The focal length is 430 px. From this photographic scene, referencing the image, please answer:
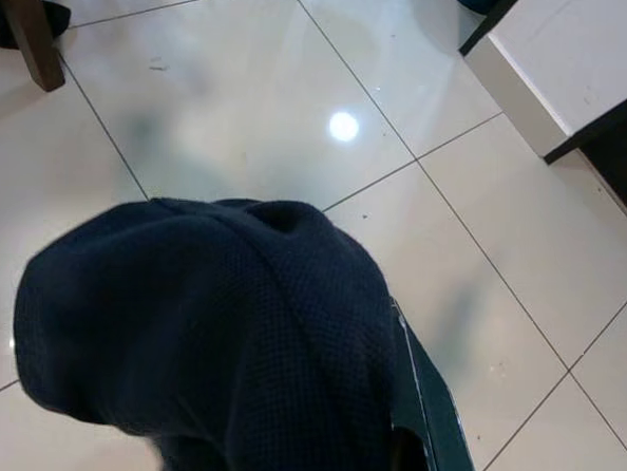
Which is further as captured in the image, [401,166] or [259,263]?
[401,166]

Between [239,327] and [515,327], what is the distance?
1.011 m

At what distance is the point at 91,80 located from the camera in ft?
2.855

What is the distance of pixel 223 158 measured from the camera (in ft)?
2.919

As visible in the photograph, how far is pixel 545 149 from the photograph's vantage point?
1159 mm

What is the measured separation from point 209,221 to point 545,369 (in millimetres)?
1046

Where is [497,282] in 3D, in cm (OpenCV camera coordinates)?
(41.8, 10.7, 97.9)

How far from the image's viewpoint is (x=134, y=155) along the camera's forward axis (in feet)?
2.775

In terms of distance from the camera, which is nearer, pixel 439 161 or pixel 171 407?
pixel 171 407

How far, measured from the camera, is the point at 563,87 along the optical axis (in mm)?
1048

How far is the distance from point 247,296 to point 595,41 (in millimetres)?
1166

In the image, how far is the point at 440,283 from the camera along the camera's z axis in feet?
3.069

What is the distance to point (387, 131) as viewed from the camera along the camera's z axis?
3.405 feet

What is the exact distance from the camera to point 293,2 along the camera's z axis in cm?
109.5

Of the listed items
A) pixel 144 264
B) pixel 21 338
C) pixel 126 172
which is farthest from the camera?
pixel 126 172

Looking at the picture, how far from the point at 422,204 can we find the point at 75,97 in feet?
2.500

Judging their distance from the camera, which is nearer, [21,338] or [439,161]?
[21,338]

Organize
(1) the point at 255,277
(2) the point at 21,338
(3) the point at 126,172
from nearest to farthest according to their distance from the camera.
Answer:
(1) the point at 255,277 < (2) the point at 21,338 < (3) the point at 126,172

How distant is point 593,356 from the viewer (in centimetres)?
98.7

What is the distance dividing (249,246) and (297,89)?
988mm

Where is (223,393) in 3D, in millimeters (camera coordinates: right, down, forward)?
(-15, 27, 73)

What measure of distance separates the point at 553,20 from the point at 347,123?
0.532 m

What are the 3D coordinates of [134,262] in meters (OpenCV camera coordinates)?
(-0.038, 0.006, 0.093)
